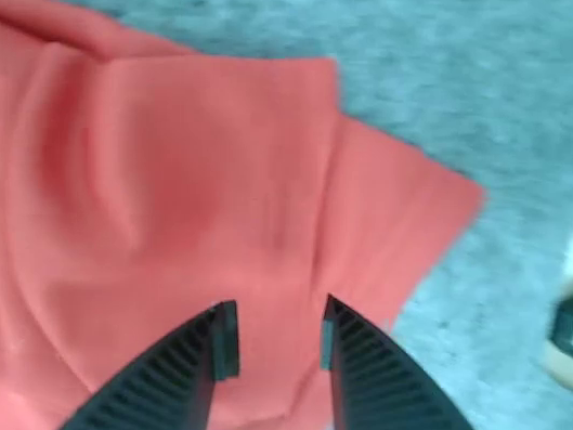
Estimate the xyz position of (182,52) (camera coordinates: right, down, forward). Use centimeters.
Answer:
(-2.8, -4.4, 13.3)

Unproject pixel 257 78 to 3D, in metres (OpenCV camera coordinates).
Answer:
(-0.008, -0.037, 0.134)

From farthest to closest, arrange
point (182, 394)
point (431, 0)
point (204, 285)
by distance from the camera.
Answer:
point (204, 285), point (431, 0), point (182, 394)

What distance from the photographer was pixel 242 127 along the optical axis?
0.14 meters

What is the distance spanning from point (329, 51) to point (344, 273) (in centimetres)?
6.5

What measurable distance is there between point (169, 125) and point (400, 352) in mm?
86

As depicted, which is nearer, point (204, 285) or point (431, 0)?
point (431, 0)

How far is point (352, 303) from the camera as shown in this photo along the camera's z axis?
0.16 meters

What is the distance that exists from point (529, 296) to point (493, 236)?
2.4 cm

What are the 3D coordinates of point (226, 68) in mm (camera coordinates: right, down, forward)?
(-16, -40, 134)

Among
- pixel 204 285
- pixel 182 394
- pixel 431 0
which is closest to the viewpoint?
pixel 182 394

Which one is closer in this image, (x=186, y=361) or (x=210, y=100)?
(x=186, y=361)

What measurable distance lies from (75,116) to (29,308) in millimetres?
63

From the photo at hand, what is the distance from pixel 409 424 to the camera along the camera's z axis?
85 millimetres

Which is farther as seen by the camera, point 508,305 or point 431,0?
point 508,305

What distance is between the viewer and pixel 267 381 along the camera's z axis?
0.542ft

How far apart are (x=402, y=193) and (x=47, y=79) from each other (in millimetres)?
105

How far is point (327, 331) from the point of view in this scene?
12.0 cm

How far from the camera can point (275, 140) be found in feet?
0.46

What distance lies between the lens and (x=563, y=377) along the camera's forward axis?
0.17 meters

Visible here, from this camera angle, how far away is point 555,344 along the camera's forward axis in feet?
0.53

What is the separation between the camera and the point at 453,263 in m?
0.15

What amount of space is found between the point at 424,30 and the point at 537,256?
0.241 feet
